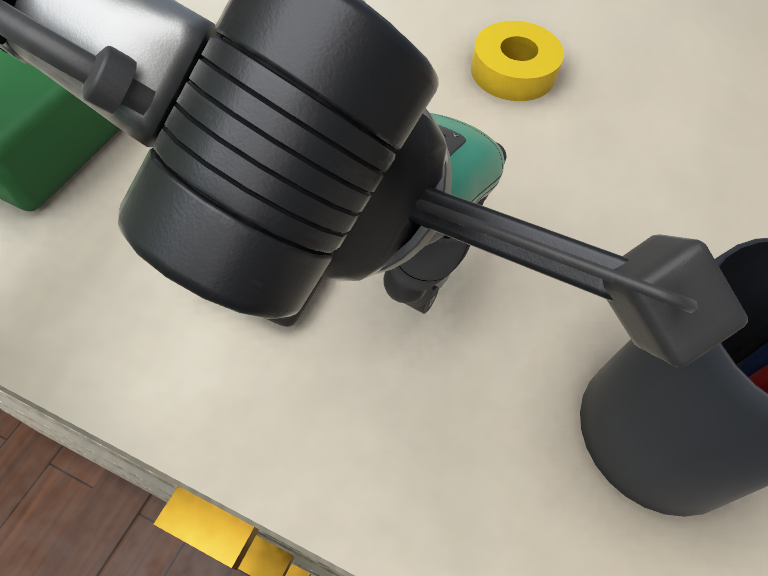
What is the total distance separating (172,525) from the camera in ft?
1.46

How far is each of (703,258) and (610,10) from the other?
0.47 m

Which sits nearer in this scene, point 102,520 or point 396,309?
point 396,309

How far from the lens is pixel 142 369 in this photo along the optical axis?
339 mm

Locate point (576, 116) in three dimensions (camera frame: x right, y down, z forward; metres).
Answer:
(0.150, -0.134, 0.455)

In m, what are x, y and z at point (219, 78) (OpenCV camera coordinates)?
(-0.033, -0.042, 0.117)

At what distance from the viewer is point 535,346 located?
353mm

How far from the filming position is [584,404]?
0.33 m

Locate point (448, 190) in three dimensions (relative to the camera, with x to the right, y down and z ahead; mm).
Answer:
(21, -31, 186)

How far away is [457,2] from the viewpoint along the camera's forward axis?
52.5cm

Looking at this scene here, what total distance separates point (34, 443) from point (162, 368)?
1.20 m

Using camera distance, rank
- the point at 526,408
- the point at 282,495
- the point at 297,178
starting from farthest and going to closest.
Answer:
the point at 526,408 → the point at 282,495 → the point at 297,178

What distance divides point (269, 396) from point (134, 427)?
0.07 metres

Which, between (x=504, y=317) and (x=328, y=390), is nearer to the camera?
(x=328, y=390)

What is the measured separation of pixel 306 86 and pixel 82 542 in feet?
4.50

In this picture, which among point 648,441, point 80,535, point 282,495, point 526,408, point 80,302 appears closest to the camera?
point 648,441

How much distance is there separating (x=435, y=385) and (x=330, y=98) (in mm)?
246

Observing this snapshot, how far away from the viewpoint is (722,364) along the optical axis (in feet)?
0.69

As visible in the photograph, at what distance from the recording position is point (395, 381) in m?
0.34

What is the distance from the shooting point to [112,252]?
38.0cm

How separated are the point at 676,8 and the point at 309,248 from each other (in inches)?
21.51

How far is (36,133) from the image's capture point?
0.37 meters
